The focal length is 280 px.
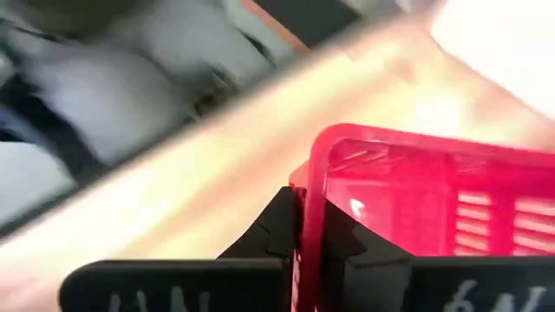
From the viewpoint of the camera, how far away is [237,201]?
282 millimetres

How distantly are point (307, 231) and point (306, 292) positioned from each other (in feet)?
0.05

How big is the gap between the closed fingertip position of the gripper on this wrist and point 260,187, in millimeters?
181

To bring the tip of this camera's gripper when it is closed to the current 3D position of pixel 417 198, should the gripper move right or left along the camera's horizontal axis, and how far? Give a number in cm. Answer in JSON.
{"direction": "right", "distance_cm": 7.3}

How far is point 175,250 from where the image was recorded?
0.857ft

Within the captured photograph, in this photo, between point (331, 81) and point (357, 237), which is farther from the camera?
point (331, 81)

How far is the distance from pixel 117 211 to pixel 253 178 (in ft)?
0.46

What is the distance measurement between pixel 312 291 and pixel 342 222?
0.062 ft

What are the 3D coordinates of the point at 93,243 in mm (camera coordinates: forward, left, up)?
(268, 173, -85)

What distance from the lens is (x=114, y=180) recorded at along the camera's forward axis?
299mm

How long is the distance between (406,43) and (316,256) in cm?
39.3

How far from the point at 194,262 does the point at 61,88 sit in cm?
70.4

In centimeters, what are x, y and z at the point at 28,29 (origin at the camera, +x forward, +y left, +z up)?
(56.5, 49.7, 25.2)

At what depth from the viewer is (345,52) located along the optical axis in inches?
14.78

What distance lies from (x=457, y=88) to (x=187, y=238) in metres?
0.35

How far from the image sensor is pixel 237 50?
62.3 cm

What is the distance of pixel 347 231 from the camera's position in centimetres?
6.8

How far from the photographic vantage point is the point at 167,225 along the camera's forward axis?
273mm

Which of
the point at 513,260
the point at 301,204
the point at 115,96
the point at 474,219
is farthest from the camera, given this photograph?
the point at 115,96

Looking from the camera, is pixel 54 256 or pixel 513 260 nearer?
pixel 513 260

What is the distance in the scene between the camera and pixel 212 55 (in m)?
0.62

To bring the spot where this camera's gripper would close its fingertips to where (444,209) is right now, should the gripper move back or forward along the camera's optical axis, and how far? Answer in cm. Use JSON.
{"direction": "forward", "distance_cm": 5.5}

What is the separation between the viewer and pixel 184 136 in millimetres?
322

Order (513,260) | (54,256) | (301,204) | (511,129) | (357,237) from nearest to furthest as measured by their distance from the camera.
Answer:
1. (513,260)
2. (357,237)
3. (301,204)
4. (54,256)
5. (511,129)

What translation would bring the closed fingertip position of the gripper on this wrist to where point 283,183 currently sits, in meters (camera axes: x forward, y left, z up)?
(0.180, 0.003, -0.010)

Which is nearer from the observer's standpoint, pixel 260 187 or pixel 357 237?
pixel 357 237

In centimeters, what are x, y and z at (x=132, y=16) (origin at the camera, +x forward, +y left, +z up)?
(59.9, 30.5, 29.7)
